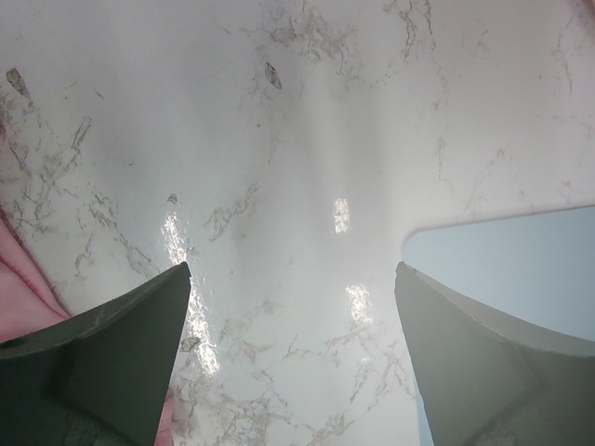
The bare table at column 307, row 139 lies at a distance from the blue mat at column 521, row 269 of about 13.3 cm.
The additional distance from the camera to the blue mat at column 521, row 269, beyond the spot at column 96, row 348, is 11.2 cm.
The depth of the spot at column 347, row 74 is 17.9 cm.
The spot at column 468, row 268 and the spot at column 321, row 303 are 8.1 cm apart.
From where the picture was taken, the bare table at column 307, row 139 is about 18.4 cm away.
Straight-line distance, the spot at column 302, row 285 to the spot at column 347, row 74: 11.0 cm.
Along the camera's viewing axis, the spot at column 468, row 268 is 19.3 cm out.
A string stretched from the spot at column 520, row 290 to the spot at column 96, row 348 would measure 20.1 cm.
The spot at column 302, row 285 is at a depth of 19.6 cm.
